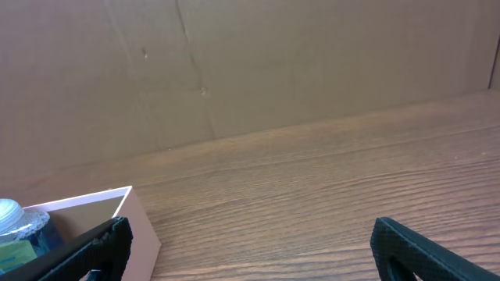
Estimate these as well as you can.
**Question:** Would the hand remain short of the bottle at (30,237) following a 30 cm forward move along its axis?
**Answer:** no

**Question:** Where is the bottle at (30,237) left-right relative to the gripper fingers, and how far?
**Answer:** left: 24.3 cm

